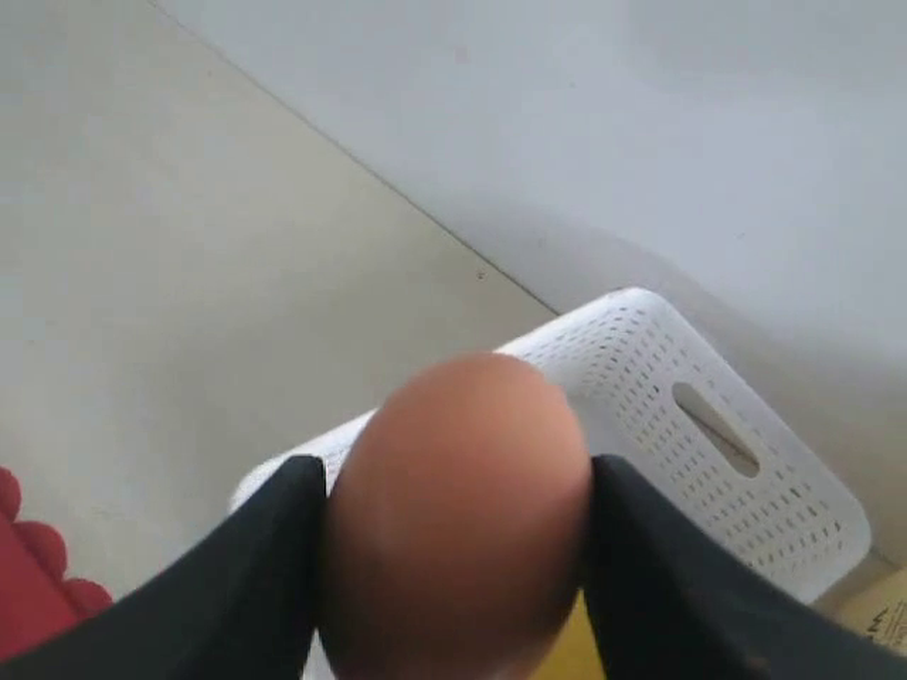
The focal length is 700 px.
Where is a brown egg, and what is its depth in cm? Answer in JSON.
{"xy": [458, 503], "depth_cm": 9.3}
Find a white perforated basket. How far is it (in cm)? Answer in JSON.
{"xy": [625, 354], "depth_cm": 35.8}
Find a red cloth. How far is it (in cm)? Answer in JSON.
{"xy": [43, 605], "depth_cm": 29.9}
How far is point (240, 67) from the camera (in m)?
0.538
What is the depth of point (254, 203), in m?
0.458
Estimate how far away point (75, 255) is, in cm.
41.7
